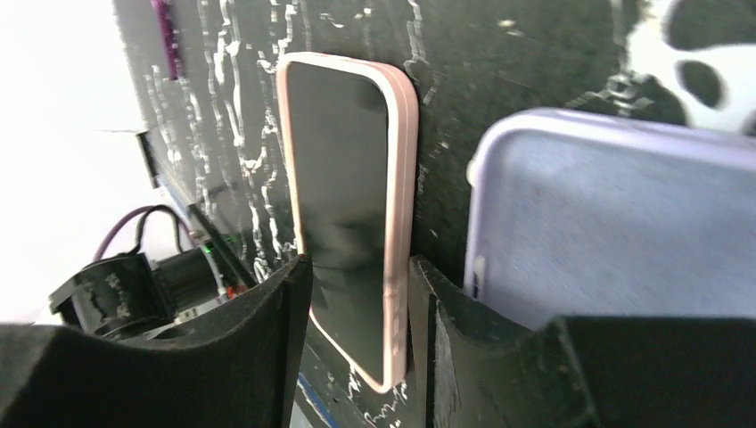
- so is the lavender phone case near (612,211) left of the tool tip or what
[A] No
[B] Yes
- A
